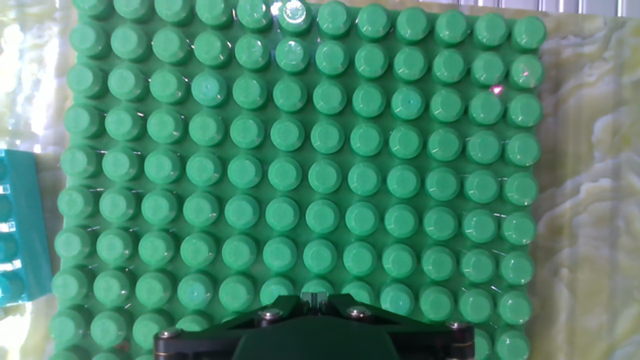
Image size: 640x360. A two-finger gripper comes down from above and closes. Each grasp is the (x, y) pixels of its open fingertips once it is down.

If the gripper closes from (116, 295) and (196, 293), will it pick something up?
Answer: Yes

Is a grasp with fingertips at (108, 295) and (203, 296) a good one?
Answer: Yes

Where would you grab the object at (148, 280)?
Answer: [[129, 280], [182, 293]]

